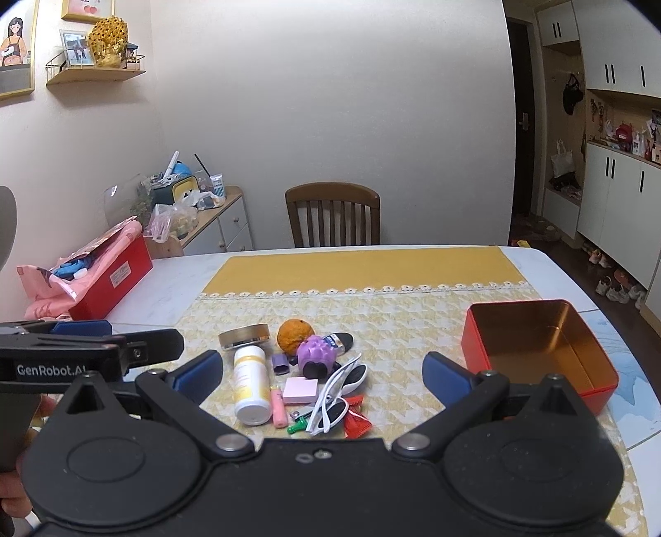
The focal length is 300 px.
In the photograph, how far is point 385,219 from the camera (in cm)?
137.2

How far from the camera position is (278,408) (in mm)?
344

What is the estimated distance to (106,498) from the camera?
0.032 metres

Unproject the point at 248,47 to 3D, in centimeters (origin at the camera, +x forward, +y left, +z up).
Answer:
(101.4, 32.2, 100.9)

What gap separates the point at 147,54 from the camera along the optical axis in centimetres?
94.7

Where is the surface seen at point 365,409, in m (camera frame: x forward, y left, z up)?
(0.348, -0.051, -0.154)

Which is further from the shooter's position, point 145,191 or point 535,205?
point 535,205

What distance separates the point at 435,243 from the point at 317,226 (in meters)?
0.570

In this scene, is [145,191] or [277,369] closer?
[277,369]

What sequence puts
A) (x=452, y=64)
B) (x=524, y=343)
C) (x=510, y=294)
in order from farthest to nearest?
(x=452, y=64) > (x=510, y=294) > (x=524, y=343)

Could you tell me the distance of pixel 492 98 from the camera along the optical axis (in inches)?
40.35

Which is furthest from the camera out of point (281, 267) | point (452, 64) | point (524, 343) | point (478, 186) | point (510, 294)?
point (478, 186)

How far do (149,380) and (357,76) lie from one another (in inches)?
52.54

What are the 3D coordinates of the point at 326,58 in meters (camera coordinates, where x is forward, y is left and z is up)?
(1.031, -0.011, 0.929)

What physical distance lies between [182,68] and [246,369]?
1405mm

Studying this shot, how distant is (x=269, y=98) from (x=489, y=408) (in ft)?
4.499

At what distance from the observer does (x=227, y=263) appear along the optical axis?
0.742 m

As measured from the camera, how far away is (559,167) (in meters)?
2.209

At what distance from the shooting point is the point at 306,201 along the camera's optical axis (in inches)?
52.49

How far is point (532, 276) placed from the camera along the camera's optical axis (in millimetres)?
540

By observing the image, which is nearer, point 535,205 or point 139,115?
point 139,115

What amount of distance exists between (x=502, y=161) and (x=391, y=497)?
1.507m

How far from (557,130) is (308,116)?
2645 millimetres
